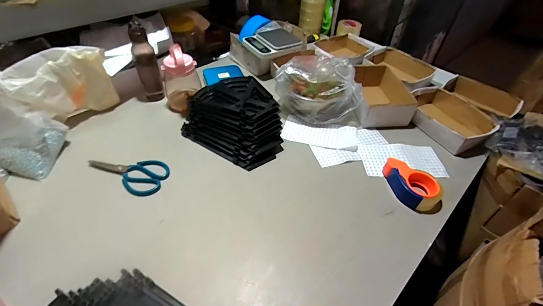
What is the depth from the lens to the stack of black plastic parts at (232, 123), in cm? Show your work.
Edges: (181, 128), (282, 128)
Real size parallel to the image plane ~ 31.3 cm
Apparent size = 282 - 181 = 101 px
Focal length ~ 280 px
Depth = focal length * real size / apparent size = 280 * 31.3 / 101 = 86.8 cm
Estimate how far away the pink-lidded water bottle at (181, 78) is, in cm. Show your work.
Edges: (171, 45), (186, 110)
Real size parallel to the image plane ~ 21.3 cm
Apparent size = sqrt((186 - 171)**2 + (110 - 45)**2) = 67 px
Depth = focal length * real size / apparent size = 280 * 21.3 / 67 = 89.0 cm
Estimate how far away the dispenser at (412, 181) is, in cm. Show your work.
Edges: (382, 170), (441, 200)
Real size parallel to the image plane ~ 17.0 cm
Apparent size = sqrt((441 - 382)**2 + (200 - 170)**2) = 66 px
Depth = focal length * real size / apparent size = 280 * 17.0 / 66 = 72.1 cm
